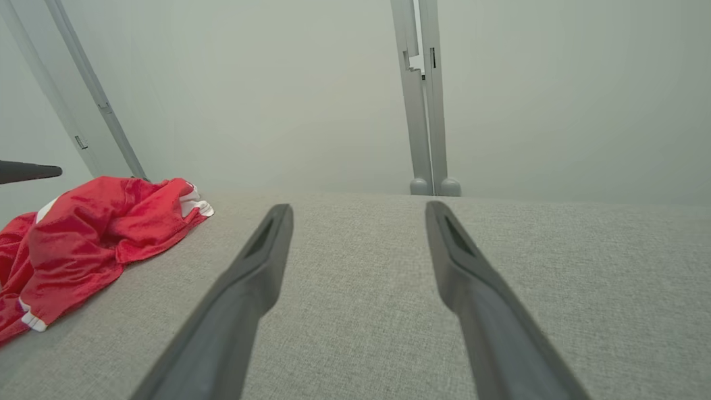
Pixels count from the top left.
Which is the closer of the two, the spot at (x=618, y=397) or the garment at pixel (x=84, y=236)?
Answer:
spot at (x=618, y=397)
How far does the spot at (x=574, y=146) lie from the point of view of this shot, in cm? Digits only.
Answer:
57.5
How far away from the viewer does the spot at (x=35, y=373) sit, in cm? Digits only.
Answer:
27.9
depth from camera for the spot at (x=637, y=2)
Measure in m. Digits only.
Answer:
0.446
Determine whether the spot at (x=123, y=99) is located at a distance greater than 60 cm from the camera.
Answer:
yes
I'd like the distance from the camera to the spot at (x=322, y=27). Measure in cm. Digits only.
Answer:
64.9
